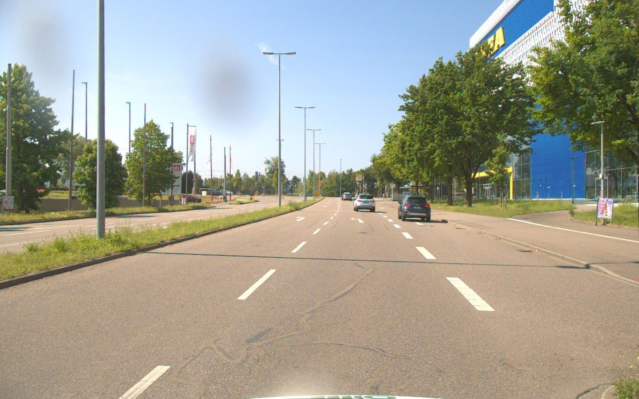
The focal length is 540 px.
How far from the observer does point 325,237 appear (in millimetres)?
18153

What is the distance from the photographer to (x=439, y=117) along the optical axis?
4944cm

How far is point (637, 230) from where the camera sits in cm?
2079

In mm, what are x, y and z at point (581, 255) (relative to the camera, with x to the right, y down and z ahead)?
(6460, 1416, 13513)

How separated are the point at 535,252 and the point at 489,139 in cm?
3758

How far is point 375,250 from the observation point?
1452 centimetres

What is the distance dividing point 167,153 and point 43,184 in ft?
86.1

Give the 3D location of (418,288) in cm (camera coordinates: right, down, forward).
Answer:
(158, 148, 907)

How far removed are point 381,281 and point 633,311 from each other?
155 inches

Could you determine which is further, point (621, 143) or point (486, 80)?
point (486, 80)

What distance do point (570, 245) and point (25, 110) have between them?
1425 inches

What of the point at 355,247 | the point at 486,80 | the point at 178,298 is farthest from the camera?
the point at 486,80

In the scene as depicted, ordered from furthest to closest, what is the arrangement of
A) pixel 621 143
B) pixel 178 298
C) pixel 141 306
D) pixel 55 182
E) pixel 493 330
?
1. pixel 55 182
2. pixel 621 143
3. pixel 178 298
4. pixel 141 306
5. pixel 493 330

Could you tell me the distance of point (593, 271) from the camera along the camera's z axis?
1153 cm

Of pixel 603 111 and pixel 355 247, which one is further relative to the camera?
pixel 603 111

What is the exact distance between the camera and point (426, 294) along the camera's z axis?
834 centimetres

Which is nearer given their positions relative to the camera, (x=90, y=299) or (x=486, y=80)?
(x=90, y=299)

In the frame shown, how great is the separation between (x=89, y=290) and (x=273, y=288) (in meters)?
2.74

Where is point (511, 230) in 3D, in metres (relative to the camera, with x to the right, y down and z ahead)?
(7.61, 1.32, 21.90)

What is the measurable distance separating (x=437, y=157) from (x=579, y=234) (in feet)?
133

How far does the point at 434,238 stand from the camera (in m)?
18.8

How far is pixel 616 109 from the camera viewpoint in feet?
103

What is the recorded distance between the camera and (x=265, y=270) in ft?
34.4
